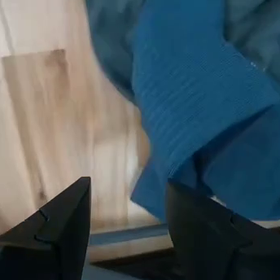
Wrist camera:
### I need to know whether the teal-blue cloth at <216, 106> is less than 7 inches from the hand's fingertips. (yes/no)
Yes.

